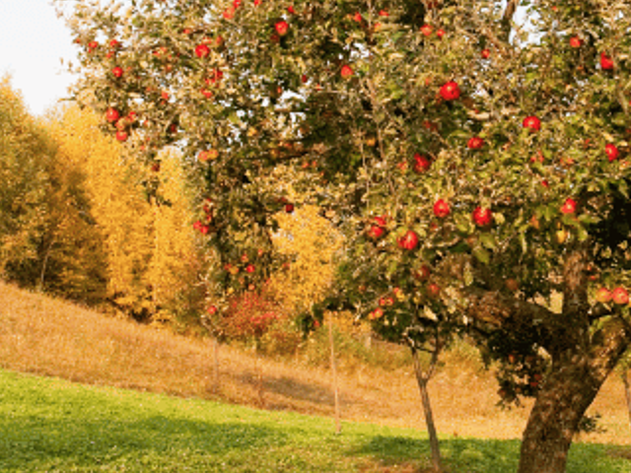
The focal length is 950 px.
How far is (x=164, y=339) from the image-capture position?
46.4 m

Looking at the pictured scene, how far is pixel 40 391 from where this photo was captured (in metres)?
27.2

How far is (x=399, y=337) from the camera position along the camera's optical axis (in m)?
10.8

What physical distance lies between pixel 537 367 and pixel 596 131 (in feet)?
21.9

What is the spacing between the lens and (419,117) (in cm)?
874

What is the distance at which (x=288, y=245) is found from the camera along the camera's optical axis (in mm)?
38393

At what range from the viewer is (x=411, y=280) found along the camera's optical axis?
814 cm

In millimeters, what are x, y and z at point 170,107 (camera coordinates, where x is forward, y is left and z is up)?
(9528, 1426, 1302)

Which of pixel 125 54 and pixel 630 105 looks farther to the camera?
pixel 125 54

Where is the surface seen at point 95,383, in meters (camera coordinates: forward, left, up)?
(33.52, 7.26, -4.79)

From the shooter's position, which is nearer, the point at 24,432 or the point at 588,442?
the point at 24,432

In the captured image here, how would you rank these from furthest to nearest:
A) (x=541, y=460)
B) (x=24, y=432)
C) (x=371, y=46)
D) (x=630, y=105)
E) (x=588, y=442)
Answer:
(x=588, y=442) > (x=24, y=432) > (x=541, y=460) > (x=371, y=46) > (x=630, y=105)

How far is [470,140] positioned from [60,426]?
1621cm

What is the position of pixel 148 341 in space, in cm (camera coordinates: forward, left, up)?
(4432, 734, -457)

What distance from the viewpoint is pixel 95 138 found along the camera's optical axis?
6056cm

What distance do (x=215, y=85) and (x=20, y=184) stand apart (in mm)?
52525

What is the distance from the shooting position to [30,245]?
191ft

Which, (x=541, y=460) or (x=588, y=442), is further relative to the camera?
(x=588, y=442)

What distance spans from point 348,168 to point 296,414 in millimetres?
25222

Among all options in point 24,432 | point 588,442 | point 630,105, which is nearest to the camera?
point 630,105

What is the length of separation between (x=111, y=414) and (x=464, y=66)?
1889 cm

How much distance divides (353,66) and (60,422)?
53.5ft

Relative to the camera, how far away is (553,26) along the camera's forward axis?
28.9ft
